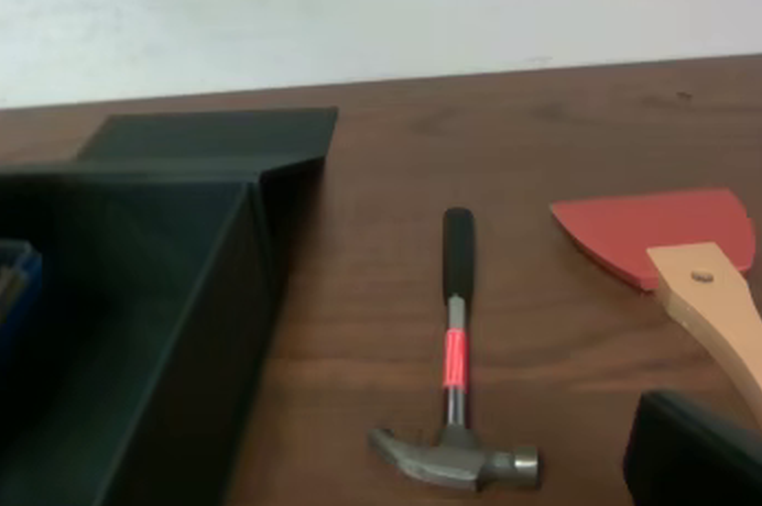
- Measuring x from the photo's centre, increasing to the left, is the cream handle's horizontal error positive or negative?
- Negative
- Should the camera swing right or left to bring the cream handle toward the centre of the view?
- Right
